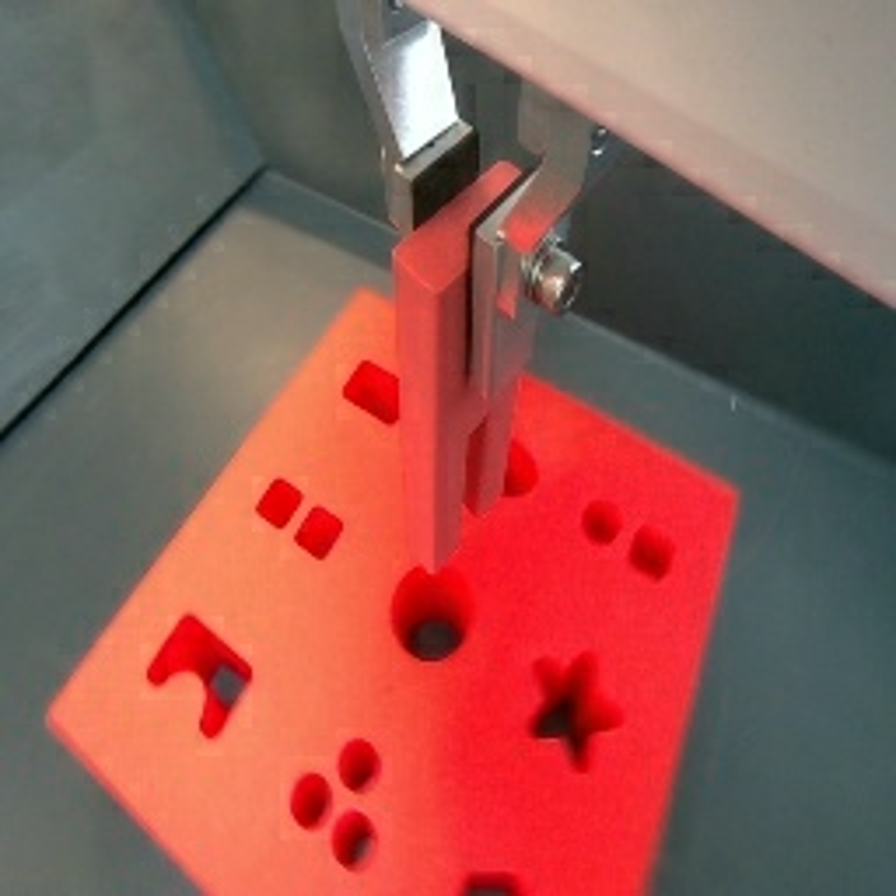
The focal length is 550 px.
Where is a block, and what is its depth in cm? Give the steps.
Location: (285, 701)
Edge pixels: (180, 528), (666, 798)
Span in the image = √((666 - 180)² + (798 - 528)²) = 556 px
Actual span ≈ 23.1 cm
Distance from the camera = focal length · actual span / span in the image = 550 · 23.1 / 556 = 22.9 cm
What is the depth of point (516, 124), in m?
0.36
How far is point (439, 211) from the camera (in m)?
0.13
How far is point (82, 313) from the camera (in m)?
0.38
